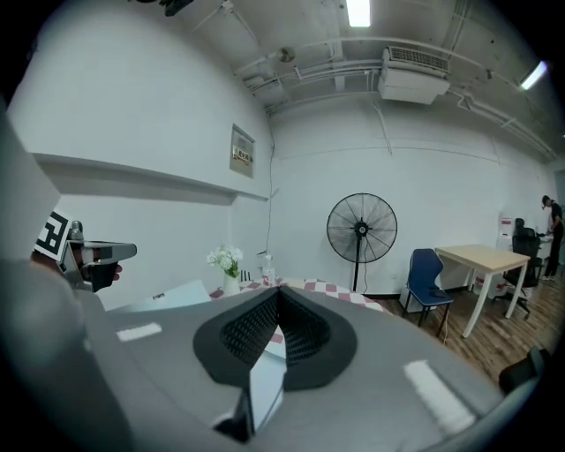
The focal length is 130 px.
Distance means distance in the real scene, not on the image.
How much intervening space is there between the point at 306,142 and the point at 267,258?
5.968 ft

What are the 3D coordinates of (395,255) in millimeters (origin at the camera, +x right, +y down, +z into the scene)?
(1475, 429, 1390)

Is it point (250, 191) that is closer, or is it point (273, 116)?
point (250, 191)

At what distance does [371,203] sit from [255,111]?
192.8cm

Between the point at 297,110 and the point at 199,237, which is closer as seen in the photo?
the point at 199,237

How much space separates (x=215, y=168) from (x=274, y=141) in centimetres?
132.9

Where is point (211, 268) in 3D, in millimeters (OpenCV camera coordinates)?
(-677, 458, 1196)

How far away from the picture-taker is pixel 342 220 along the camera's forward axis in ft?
4.68

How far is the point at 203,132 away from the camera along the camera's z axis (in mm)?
903

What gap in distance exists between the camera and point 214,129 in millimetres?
1005

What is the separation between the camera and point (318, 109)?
167.5 cm

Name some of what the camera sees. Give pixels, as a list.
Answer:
- folder (176, 294)

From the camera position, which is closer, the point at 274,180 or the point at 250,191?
the point at 250,191

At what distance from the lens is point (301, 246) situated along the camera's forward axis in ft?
6.07

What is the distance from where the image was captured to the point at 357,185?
1561 mm

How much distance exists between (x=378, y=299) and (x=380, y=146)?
82.79 inches

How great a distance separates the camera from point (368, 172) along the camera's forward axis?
1.50m

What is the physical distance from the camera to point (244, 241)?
1520mm
